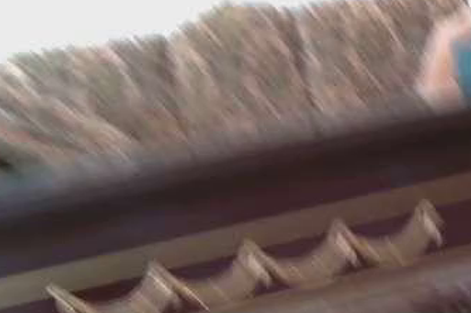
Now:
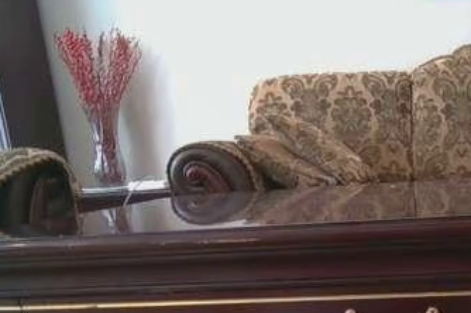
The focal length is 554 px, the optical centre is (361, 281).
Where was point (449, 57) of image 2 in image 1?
[204, 13]
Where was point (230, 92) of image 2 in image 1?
out of view
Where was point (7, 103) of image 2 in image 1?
out of view
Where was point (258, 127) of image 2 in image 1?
out of view
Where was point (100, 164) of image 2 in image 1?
out of view
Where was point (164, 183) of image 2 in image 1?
out of view
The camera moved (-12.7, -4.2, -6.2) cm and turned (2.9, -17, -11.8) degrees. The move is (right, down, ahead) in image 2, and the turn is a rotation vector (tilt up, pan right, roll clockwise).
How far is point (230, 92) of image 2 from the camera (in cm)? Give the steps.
In image 1: out of view, so can't triangulate
Depth by eye: about 277.6 cm
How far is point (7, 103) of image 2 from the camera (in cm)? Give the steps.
In image 1: out of view, so can't triangulate
Depth by eye: about 256.4 cm
